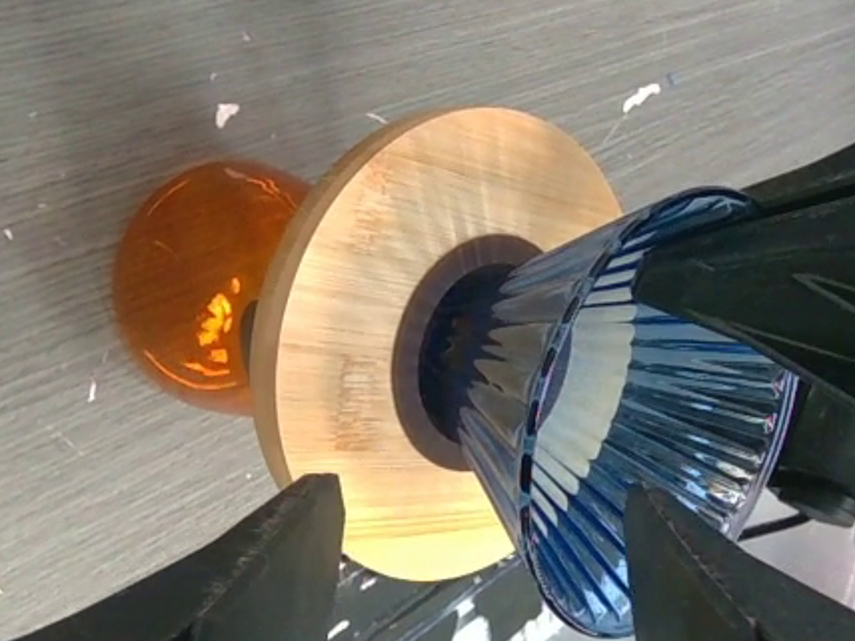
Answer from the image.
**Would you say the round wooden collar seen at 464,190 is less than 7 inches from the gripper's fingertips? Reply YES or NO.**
YES

